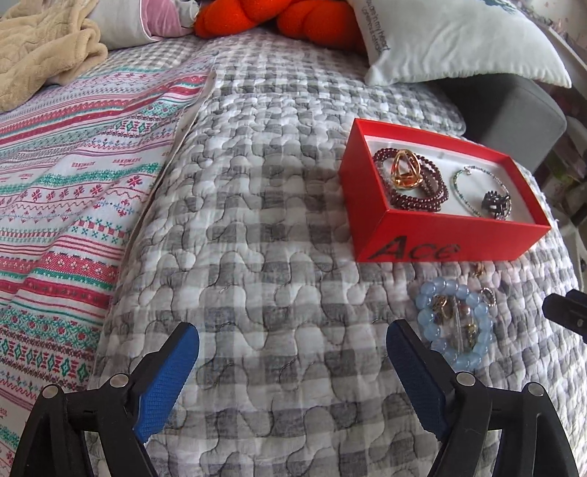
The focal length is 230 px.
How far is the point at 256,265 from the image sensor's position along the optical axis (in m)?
0.174

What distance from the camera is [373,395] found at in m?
0.134

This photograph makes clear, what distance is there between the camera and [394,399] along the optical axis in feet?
0.438

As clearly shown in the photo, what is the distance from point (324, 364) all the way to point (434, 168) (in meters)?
0.168

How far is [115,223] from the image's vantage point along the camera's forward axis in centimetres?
22.1

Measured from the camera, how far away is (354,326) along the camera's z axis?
0.516 ft

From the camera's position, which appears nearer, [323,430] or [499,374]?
[323,430]

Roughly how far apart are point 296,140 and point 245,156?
5.4cm

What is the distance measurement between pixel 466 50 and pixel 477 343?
0.416m

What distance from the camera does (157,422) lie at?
6.3cm

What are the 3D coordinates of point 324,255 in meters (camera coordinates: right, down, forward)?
(0.021, 0.006, 0.183)

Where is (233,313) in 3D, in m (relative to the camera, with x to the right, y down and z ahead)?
(-0.036, 0.039, 0.153)

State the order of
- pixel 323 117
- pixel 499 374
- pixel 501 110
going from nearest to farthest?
pixel 499 374 < pixel 323 117 < pixel 501 110

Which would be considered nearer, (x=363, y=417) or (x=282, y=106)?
(x=363, y=417)

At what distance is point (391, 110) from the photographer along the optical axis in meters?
0.353

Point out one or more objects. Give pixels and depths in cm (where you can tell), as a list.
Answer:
- black clip [496,204]: 17.1 cm
- thin beaded bracelet [463,191]
- red box [433,244]: 16.8 cm
- dark red bead bracelet [436,198]
- striped blanket [66,176]
- pale blue bead bracelet [425,304]

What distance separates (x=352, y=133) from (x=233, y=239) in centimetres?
11.9

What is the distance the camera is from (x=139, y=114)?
301 millimetres
